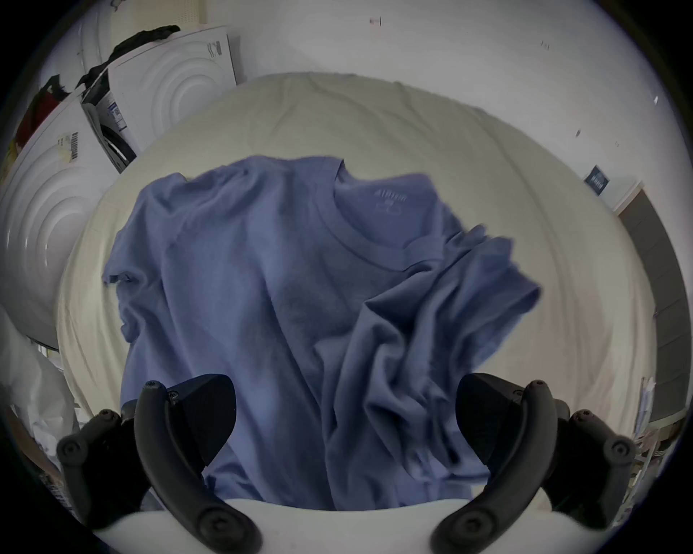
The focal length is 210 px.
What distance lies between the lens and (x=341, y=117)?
0.817 ft

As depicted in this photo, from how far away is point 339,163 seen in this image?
0.613 ft

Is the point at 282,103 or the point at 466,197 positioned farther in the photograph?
the point at 282,103

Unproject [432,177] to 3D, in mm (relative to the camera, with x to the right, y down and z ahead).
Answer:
(91, -107, 190)

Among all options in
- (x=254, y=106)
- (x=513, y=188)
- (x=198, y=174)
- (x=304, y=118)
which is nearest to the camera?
(x=198, y=174)

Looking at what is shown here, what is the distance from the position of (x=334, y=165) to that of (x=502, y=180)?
0.235 meters

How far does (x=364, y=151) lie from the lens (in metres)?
0.203

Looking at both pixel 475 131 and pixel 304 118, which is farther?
pixel 475 131

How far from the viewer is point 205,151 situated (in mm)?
202

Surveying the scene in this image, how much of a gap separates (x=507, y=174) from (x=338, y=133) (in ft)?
0.852

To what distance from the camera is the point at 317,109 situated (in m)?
0.263

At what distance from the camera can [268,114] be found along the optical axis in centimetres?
25.3

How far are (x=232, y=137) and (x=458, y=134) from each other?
14.38 inches

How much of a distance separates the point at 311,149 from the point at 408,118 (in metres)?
0.204

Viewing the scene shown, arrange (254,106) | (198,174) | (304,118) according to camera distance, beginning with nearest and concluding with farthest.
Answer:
1. (198,174)
2. (304,118)
3. (254,106)

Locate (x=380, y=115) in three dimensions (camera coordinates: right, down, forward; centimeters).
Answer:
(5.4, -26.3, 26.3)

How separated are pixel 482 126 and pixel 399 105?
0.753 feet

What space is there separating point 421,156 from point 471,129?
10.10 inches

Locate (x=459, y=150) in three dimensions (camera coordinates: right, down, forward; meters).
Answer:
(0.167, -0.189, 0.235)

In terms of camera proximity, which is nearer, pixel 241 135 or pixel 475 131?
pixel 241 135

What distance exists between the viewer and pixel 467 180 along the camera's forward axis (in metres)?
0.198

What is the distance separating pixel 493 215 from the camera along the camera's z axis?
17.5 cm

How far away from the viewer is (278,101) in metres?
0.286
